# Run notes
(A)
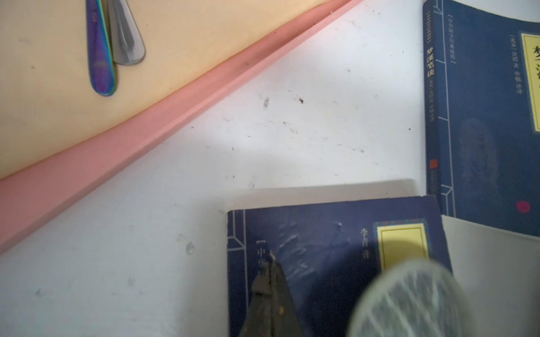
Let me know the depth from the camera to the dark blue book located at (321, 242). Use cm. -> It's roughly 9.2 centimeters from the lens.
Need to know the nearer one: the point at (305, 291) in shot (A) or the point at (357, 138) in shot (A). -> Should be the point at (305, 291) in shot (A).
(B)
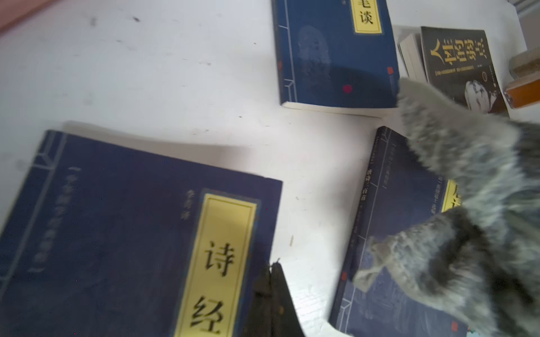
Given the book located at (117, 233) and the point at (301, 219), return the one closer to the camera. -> The book located at (117, 233).
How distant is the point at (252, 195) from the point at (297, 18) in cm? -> I'd say 16.6 centimeters.
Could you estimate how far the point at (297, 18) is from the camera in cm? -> It's 18.0 centimeters away.
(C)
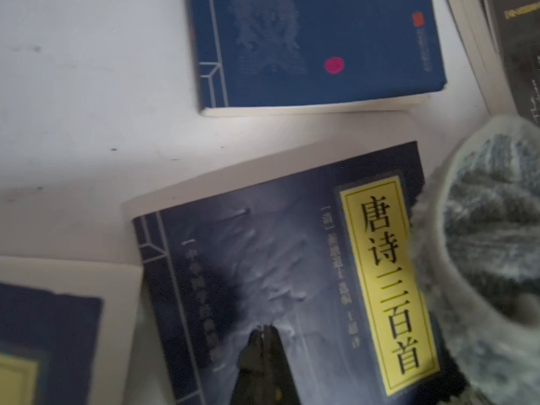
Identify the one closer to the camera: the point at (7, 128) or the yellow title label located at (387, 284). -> The point at (7, 128) is in front.
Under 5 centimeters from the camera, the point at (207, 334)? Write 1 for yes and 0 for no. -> 0
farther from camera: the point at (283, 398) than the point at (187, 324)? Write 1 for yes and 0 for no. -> 0
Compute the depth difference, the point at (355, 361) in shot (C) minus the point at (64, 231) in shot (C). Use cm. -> Something like 2.5 centimeters.
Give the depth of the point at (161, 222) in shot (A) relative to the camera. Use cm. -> It's roughly 9.6 centimeters from the lens.
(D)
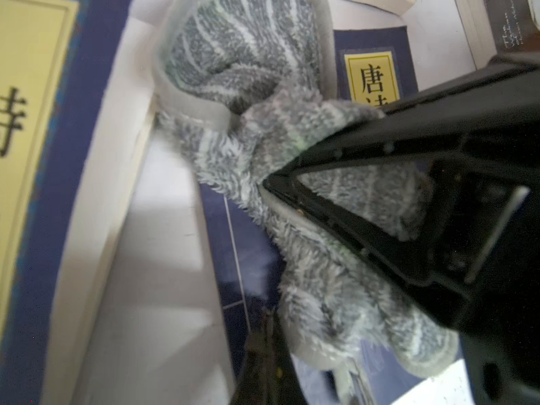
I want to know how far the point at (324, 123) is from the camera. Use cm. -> That's 7.1 centimeters.
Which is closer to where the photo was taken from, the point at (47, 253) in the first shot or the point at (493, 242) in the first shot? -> The nearer one is the point at (47, 253) in the first shot.
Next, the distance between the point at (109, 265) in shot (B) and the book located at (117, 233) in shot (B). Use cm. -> It's about 1.5 centimeters.
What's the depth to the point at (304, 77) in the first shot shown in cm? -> 13.0 centimeters, roughly.
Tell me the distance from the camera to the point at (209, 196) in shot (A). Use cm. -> It's roughly 10.3 centimeters from the lens.
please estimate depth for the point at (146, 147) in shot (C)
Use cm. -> Estimated at 10.9 centimeters.
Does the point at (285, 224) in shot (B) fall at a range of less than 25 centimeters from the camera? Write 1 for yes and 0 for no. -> 1
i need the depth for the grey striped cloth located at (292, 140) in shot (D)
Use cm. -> 7.7 centimeters.
